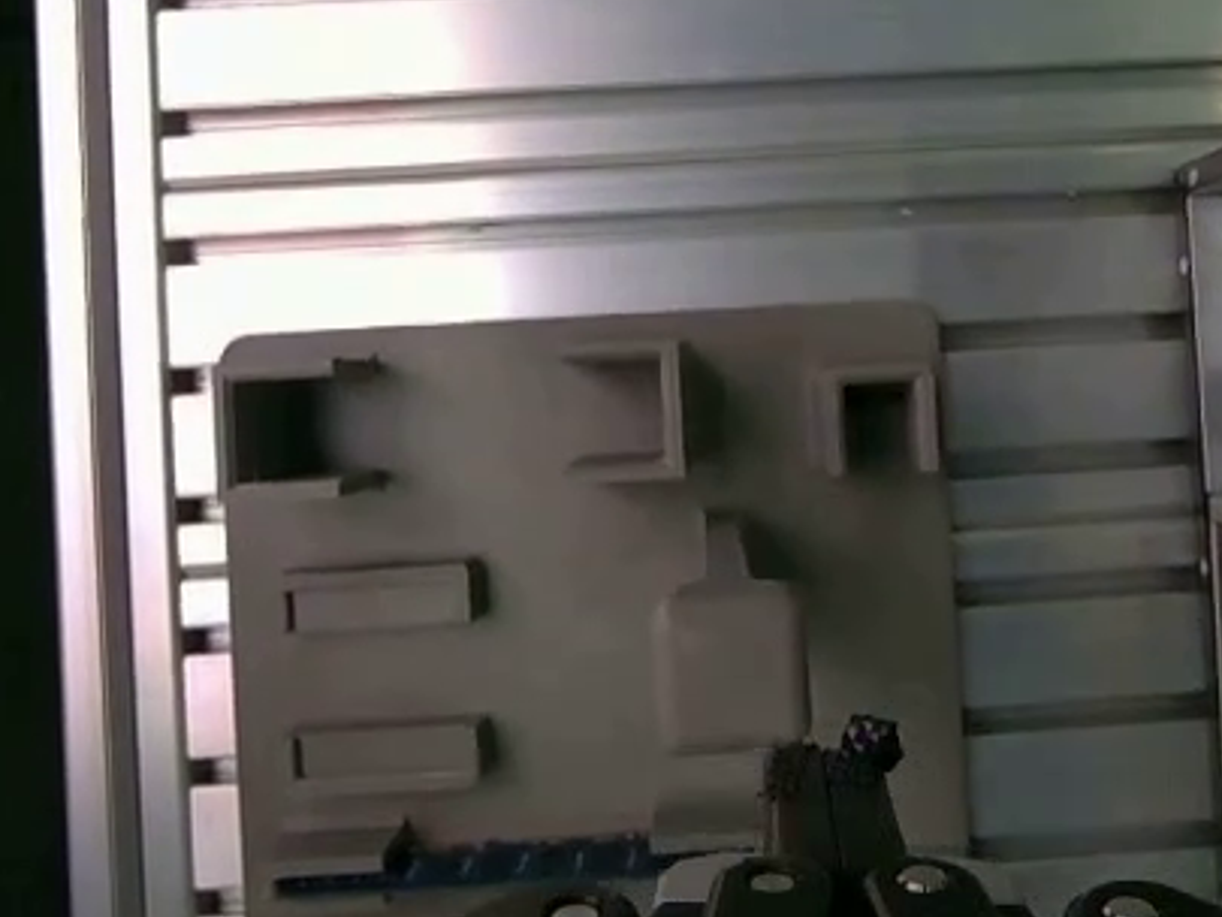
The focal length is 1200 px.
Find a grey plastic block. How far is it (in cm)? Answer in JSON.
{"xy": [595, 583], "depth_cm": 36.0}
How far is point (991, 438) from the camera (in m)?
0.37
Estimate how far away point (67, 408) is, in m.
0.36
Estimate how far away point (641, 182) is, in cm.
37.1
